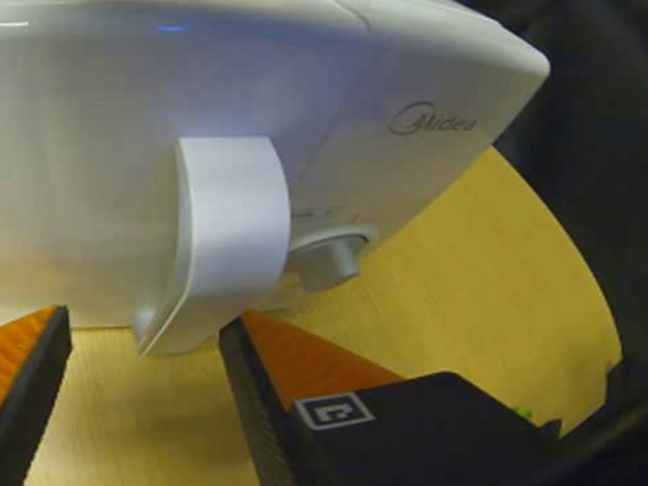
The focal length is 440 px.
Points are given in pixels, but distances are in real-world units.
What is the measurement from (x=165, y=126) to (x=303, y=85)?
3.6cm

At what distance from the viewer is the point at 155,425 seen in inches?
8.48

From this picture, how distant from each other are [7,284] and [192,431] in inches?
5.67

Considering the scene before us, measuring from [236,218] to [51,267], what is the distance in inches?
3.63

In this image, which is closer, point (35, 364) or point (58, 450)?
point (35, 364)

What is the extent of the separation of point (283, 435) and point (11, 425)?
0.06m

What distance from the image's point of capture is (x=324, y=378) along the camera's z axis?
0.365ft

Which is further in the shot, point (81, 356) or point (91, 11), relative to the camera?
point (81, 356)

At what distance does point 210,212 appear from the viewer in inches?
3.86

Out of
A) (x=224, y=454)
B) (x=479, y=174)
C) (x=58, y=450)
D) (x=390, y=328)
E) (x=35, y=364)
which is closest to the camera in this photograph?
(x=35, y=364)

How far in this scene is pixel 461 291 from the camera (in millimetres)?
375

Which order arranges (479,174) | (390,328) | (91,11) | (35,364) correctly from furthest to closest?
(479,174) > (390,328) > (35,364) > (91,11)

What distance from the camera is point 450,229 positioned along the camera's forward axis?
1.362ft

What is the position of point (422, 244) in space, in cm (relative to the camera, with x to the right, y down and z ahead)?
(9.1, 0.5, 38.8)

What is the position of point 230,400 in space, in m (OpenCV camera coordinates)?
(-0.046, 0.110, 0.243)

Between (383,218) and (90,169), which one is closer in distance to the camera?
(90,169)

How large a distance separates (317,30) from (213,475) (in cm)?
24.9

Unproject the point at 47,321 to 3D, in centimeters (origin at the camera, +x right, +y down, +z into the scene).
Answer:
(-8.7, 3.4, 11.9)

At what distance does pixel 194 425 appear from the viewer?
0.740 feet

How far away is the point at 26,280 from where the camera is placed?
0.476 ft

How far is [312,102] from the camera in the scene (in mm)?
106

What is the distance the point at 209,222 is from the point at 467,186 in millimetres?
424

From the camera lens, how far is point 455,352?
33.6cm
